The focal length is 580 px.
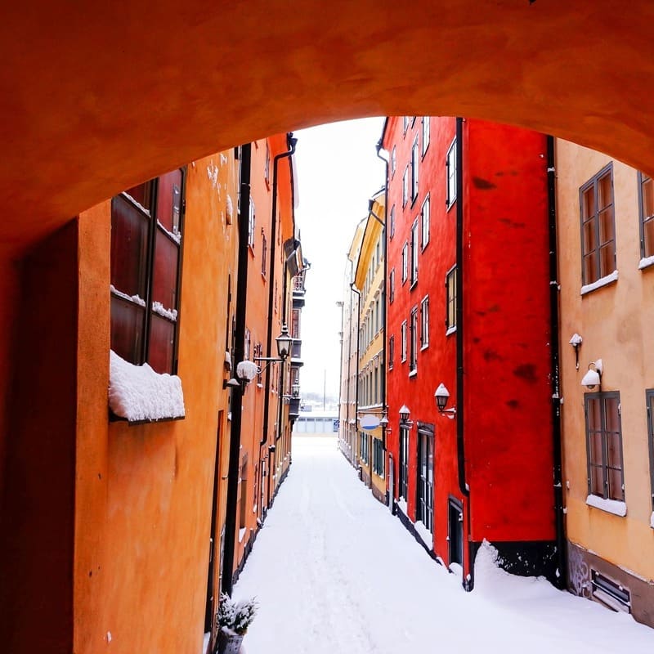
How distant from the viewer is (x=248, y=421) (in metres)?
12.3

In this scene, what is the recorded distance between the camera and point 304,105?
266cm

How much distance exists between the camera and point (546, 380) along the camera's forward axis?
1041cm

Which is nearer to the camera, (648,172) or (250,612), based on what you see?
(648,172)

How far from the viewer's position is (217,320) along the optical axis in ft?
20.9

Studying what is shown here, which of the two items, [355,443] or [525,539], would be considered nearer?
[525,539]

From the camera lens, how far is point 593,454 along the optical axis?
9023 mm

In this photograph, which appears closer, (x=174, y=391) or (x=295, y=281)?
(x=174, y=391)

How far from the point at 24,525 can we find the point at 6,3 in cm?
198

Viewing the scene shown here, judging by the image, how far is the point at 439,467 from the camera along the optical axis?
12664 mm

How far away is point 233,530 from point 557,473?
5681 mm

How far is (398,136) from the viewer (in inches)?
861

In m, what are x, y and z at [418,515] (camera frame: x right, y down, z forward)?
(2.40, 4.92, 15.01)

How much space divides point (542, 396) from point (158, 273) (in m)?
8.34

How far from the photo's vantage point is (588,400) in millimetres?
9219

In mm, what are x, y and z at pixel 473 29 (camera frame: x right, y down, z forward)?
(572, -1158, 2242)

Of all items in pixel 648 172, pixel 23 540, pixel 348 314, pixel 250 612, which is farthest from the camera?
pixel 348 314

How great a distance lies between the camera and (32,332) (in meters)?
2.51

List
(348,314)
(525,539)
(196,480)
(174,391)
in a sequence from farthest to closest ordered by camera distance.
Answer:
(348,314) → (525,539) → (196,480) → (174,391)

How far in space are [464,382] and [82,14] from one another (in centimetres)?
965

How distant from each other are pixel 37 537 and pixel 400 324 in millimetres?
17501

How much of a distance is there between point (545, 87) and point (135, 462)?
9.65 feet

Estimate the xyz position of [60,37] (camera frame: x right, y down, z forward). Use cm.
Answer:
(-80, -88, 174)
